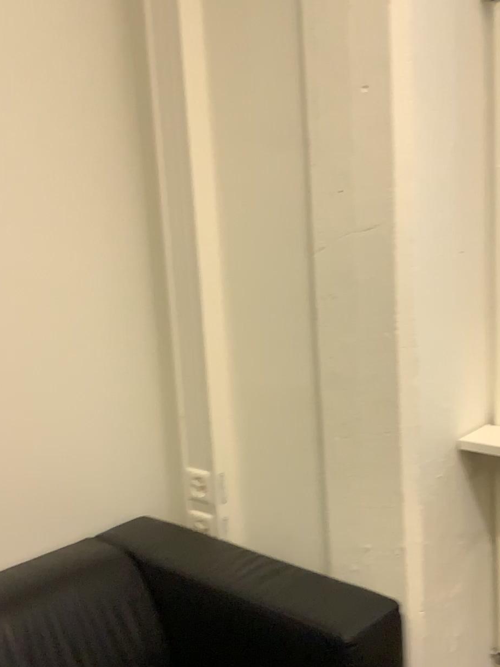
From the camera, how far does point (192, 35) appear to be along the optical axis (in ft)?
6.72

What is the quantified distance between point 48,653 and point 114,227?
3.36 feet

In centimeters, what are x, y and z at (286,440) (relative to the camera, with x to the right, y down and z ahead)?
(9, 26, 214)

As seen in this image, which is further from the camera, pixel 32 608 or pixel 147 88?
pixel 147 88

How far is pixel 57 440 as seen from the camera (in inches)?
84.8

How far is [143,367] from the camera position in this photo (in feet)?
7.61

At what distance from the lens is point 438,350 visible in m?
1.85

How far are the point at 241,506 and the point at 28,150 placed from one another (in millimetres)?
1025

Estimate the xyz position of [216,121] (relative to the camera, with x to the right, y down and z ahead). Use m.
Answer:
(-0.08, -0.50, 2.09)

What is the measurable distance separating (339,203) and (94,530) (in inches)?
41.2

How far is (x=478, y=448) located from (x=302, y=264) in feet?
1.91

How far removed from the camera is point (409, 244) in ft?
5.87

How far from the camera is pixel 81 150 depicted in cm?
215

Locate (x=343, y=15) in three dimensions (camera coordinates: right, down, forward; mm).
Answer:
(191, -648, 1796)

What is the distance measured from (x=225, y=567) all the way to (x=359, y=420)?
1.49 ft

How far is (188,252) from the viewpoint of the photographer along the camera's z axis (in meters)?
2.15

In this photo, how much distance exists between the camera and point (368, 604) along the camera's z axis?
1755 mm

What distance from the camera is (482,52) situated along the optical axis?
1.91 meters

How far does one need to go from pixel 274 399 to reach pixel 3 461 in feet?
2.14
